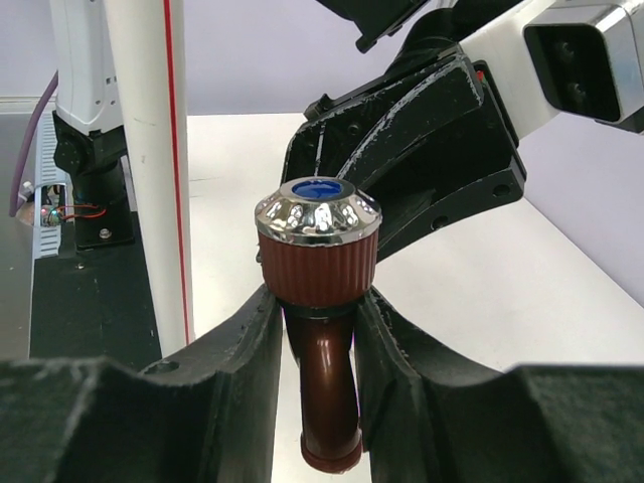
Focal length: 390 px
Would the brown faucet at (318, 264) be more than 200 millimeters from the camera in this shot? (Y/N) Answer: N
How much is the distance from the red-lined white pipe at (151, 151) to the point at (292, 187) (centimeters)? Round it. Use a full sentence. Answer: Going straight from the red-lined white pipe at (151, 151) to the point at (292, 187) covers 8 centimeters.
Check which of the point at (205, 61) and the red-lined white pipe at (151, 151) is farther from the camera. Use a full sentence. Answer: In terms of distance to the camera, between the point at (205, 61) and the red-lined white pipe at (151, 151) the larger belongs to the point at (205, 61).
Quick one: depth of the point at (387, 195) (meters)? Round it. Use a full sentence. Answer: The estimated depth of the point at (387, 195) from the camera is 0.19 meters.
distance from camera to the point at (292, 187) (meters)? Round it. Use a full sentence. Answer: The point at (292, 187) sits 0.12 meters from the camera.
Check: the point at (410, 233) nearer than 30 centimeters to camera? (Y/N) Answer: Y
